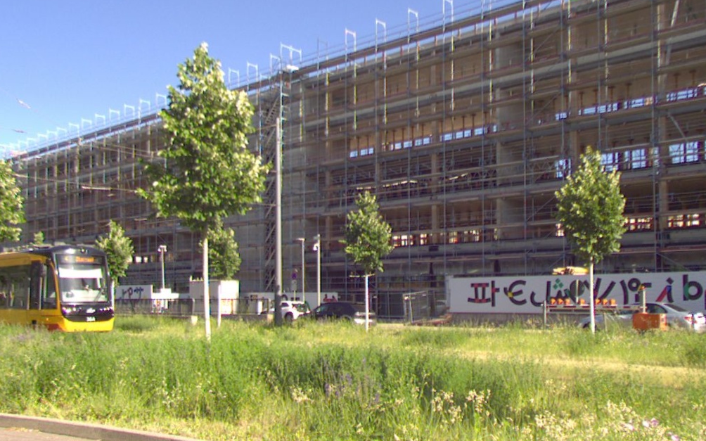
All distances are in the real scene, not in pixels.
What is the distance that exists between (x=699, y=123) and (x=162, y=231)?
172ft

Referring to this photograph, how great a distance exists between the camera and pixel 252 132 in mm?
11797

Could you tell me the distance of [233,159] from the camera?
11865 mm

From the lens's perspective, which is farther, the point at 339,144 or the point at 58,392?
the point at 339,144

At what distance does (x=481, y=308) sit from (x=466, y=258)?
9.24 meters

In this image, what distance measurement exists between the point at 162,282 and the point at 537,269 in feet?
117

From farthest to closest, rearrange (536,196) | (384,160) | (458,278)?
(384,160)
(458,278)
(536,196)

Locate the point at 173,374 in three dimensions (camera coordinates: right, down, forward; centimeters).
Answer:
(-223, 186, 859)

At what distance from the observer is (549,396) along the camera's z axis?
898 centimetres

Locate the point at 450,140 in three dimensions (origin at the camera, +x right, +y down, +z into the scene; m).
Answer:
(7.86, -6.22, 57.11)

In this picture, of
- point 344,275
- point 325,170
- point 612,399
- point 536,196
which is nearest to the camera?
point 612,399

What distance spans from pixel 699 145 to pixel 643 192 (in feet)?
14.8

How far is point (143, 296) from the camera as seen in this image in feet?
208

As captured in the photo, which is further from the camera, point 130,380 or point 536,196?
point 536,196

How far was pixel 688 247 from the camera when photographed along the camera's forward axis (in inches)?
1571

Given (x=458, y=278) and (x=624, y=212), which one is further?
(x=458, y=278)

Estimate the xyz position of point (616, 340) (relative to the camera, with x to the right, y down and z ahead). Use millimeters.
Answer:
(7436, 3279, 19617)

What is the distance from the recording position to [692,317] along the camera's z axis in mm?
22528

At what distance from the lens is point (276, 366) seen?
9.74 m

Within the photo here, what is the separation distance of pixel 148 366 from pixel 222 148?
11.8 feet

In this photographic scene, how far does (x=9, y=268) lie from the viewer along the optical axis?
1043 inches

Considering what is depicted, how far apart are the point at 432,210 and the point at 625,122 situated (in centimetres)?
1472

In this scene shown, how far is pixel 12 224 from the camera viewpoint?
18419 mm
